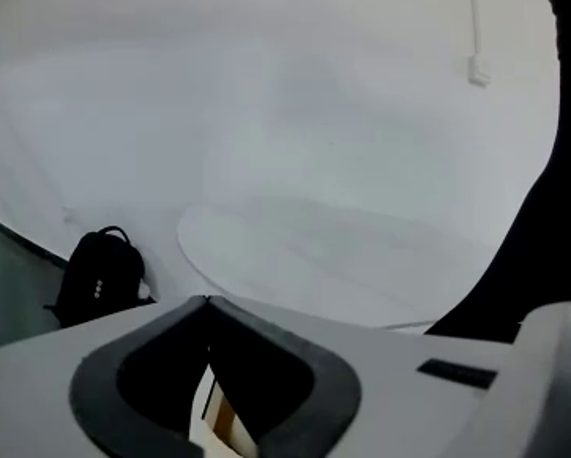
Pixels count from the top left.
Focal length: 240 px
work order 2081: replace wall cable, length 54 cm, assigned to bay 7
<question>Estimate how far pixel [11, 247] lies from the black backpack seen at [100, 270] in the physical scene. Give it in centimeters.</question>
<answer>113.8 cm.</answer>
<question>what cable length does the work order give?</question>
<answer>the work order gives a cable length of 54 cm.</answer>
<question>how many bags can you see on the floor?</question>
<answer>just one</answer>
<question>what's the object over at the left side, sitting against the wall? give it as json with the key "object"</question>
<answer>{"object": "black backpack"}</answer>
<question>150 cm: is the black backpack seen at [100, 270] farther than that from the camera? Answer yes or no.</question>
<answer>No.</answer>
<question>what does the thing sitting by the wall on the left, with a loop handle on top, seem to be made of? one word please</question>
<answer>fabric</answer>
